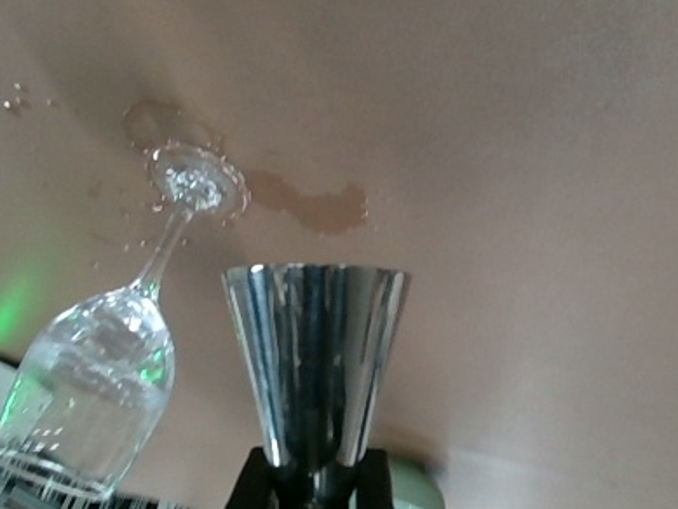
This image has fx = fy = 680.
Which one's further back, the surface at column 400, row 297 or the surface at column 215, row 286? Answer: surface at column 215, row 286
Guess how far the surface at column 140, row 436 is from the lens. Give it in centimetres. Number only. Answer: 37.1
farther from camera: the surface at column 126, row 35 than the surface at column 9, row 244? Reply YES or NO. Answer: NO
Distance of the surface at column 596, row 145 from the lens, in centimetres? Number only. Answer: 32.0
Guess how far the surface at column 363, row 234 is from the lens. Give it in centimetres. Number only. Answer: 43.7
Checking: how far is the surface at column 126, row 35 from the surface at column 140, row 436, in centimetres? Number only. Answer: 21.2
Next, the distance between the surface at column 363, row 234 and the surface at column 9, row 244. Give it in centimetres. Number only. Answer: 34.6
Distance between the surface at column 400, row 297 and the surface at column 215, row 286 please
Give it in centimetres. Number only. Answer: 41.9
